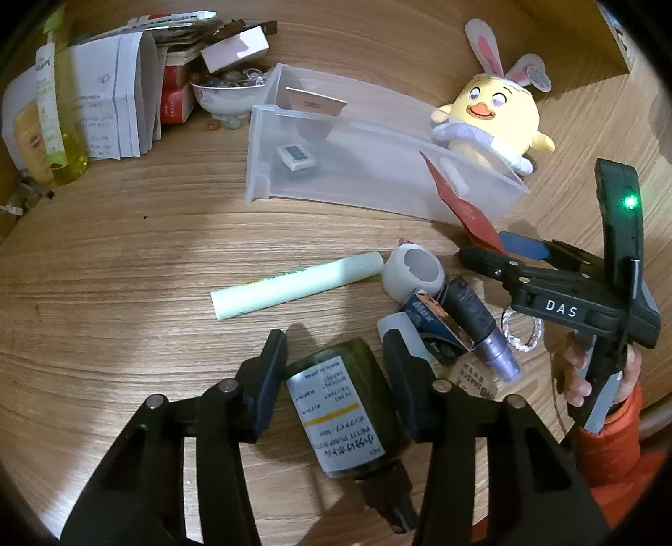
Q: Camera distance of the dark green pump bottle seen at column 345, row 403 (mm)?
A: Around 90 millimeters.
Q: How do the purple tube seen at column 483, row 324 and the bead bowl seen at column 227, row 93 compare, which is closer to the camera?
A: The purple tube.
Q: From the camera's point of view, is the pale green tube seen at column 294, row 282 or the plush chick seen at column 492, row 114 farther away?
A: The plush chick.
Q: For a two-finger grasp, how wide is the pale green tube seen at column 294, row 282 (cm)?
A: Around 1.5 centimeters.
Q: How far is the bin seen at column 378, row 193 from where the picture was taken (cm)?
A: Around 20.2 centimeters.
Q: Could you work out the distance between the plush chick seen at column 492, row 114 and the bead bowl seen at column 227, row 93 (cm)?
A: Around 34.8 centimeters.
